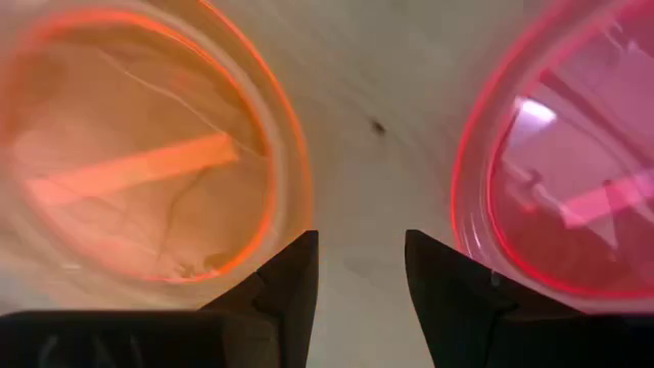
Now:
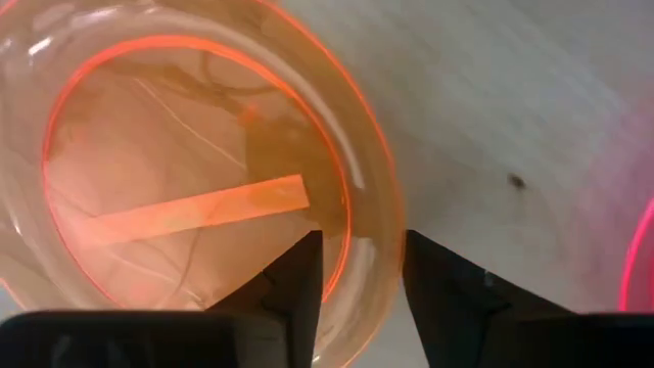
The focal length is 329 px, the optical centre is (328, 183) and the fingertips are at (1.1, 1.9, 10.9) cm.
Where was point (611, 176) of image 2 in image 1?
[445, 120]
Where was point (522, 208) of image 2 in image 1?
[384, 150]
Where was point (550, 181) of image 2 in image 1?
[402, 126]
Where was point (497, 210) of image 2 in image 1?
[367, 153]
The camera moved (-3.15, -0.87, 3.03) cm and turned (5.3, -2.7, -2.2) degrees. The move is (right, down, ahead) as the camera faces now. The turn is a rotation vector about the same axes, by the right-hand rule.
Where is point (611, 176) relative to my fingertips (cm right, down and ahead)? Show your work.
Same point in image 1: (445, 120)
Lens distortion: small
Without the rotation = (445, 120) rotated by (-5.3, 2.7, 2.2) degrees = (463, 155)
Shift in x = 463 - 611 = -148 px
Pixels from centre = 463 - 328 = 135 px
Depth = (focal length * move right - pixels from centre * move ahead) / shift = (329 * (-3.15) - 135 * 3.03) / (-148) = (-1036.35 - 409.05) / (-148) = -1445.4 / (-148) = 9.8 cm
Right of the camera ~ 8.6 cm
Down from the camera ~ -0.2 cm
Offset = (right, down, depth) - fingertips = (8.6, -0.2, 9.8) - (1.1, 1.9, 10.9) = (7.5, -2.1, -1.1) cm
Would the fingertips close on that exact spot? no
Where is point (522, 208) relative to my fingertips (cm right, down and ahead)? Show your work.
Same point in image 1: (384, 150)
Lens distortion: small
Without the rotation = (384, 150) rotated by (-5.3, 2.7, 2.2) degrees = (400, 183)
Shift in x = 400 - 522 = -122 px
Pixels from centre = 400 - 328 = 72 px
Depth = (focal length * move right - pixels from centre * move ahead) / shift = (329 * (-3.15) - 72 * 3.03) / (-122) = (-1036.35 - 218.16) / (-122) = -1254.51 / (-122) = 10.3 cm
Right of the camera = (x - centre x) * depth / focal length = (522 - 328) * 10.3 / 329 = 6.1 cm
Down from the camera = (y - centre y) * depth / focal length = (208 - 183) * 10.3 / 329 = 0.8 cm
Offset = (right, down, depth) - fingertips = (6.1, 0.8, 10.3) - (1.1, 1.9, 10.9) = (5.0, -1.1, -0.6) cm
Would the fingertips close on that exact spot? no
